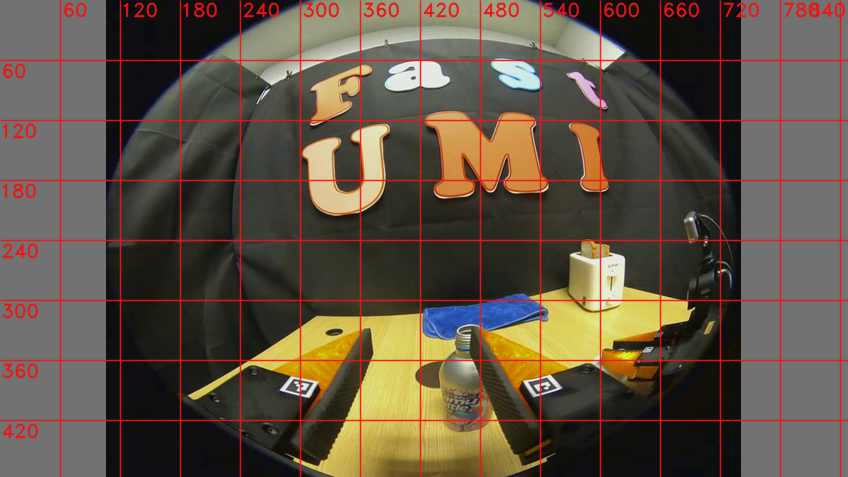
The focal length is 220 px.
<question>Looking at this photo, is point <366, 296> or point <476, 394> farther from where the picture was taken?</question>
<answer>Looking at point <366, 296> and point <476, 394>, the one further back is point <366, 296>.</answer>
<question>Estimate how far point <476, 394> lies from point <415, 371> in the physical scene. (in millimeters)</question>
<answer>The 3D distance between point <415, 371> and point <476, 394> comes to 216 millimeters.</answer>
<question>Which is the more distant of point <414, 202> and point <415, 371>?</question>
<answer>Of point <414, 202> and point <415, 371>, the one farther from the camera is point <414, 202>.</answer>
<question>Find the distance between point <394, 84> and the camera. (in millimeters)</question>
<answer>Point <394, 84> appears at a camera distance of 546 millimeters.</answer>
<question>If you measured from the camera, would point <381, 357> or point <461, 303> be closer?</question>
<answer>Between point <461, 303> and point <381, 357>, the nearer to the camera turns out to be point <381, 357>.</answer>
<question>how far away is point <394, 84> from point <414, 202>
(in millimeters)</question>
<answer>The straight-line distance between point <414, 202> and point <394, 84> is 504 millimeters.</answer>
